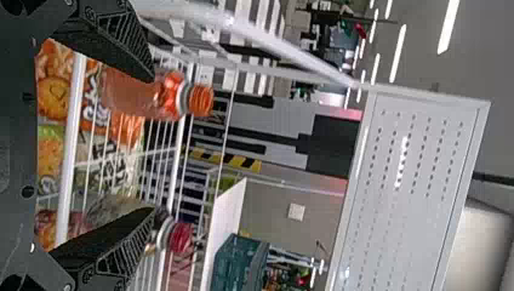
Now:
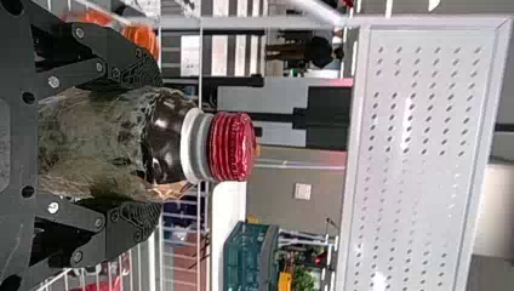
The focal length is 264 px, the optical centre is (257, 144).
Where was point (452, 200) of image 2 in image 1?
[431, 238]
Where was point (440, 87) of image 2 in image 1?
[430, 143]
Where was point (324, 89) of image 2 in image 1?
[329, 118]
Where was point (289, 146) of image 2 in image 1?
[289, 166]
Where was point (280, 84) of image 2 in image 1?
[289, 108]
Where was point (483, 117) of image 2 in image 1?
[462, 171]
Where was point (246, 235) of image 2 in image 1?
[237, 248]
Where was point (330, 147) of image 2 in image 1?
[329, 173]
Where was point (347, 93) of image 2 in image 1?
[351, 128]
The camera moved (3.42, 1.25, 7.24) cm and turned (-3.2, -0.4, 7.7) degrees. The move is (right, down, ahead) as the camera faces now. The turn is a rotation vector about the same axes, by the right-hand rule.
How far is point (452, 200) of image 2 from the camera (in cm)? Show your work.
In image 1: (431, 238)
Lens distortion: small
Without the rotation = (431, 238) rotated by (3.2, 0.4, -7.7) degrees = (441, 198)
Shift in x = 441 - 452 = -11 px
Pixels from centre = 441 - 257 = 184 px
Depth = (focal length * move right - pixels from centre * move ahead) / shift = (264 * 3.42 - 184 * 7.24) / (-11) = (902.88 - 1332.16) / (-11) = -429.28 / (-11) = 39.0 cm
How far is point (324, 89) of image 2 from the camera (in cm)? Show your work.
In image 1: (329, 118)
Lens distortion: small
Without the rotation = (329, 118) rotated by (3.2, 0.4, -7.7) degrees = (326, 93)
Shift in y = 93 - 89 = 4 px, too small to triangulate
Estimated depth: about 139.0 cm
